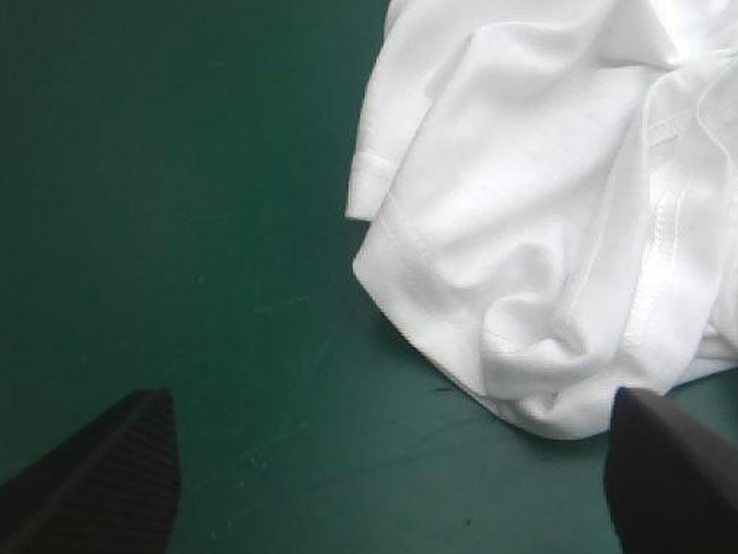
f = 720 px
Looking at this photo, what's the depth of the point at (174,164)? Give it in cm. 27.5
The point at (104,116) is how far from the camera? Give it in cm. 29.2
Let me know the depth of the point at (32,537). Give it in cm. 7.9
